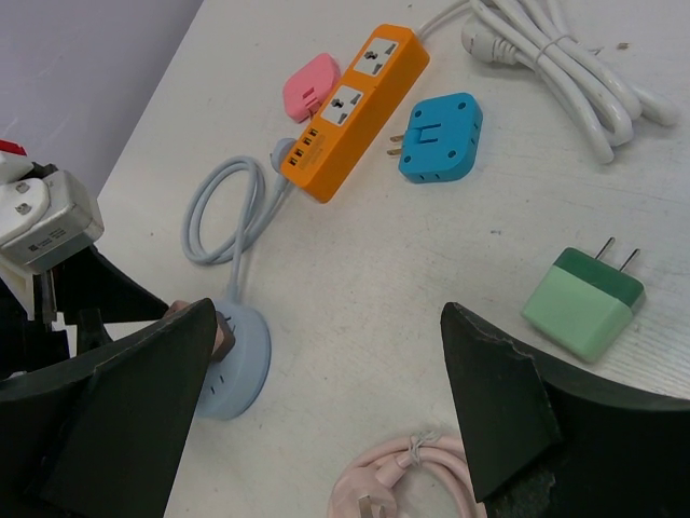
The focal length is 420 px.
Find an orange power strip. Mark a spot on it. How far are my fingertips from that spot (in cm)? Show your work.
Where the fingertips would meet: pixel (327, 312), depth ≈ 14.9 cm
Orange power strip: pixel (386, 67), depth ≈ 34.3 cm
Forward = object depth - fingertip depth = 34.3 - 14.9 = 19.4 cm
Right of the fingertips ≈ 4.0 cm
Down from the fingertips ≈ -17.8 cm
Total distance = sqrt(forward^2 + right^2 + down^2) = sqrt(19.4^2 + 4.0^2 + (-17.8)^2) = 26.6 cm
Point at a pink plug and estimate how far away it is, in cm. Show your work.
Pixel: (307, 89)
Edges: (286, 111), (336, 62)
Apparent span = sqrt((336 - 286)^2 + (111 - 62)^2) = 70 px
Real span ≈ 7.0 cm
Distance from the camera = focal length * real span / apparent span = 420 * 7.0 / 70 = 42.0 cm
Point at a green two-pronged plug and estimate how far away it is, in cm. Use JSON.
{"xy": [585, 301], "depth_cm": 20.6}
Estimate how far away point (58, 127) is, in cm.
69.9
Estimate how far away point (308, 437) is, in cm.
30.5
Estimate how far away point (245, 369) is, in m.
0.33
